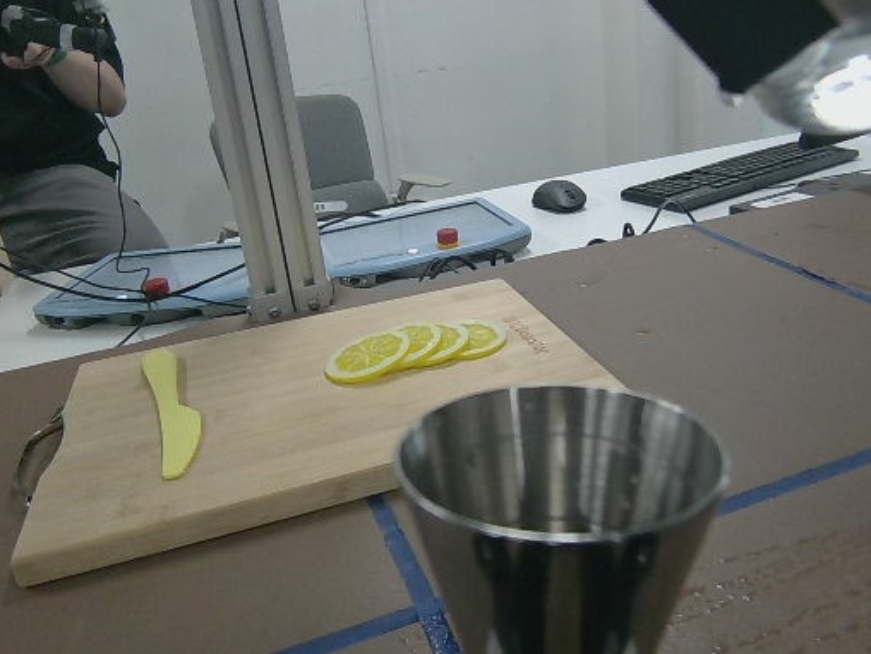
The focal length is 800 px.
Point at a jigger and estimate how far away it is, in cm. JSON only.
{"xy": [564, 500], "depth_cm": 14.2}
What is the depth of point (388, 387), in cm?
49.8
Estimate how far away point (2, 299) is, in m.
1.135
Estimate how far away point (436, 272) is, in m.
1.048
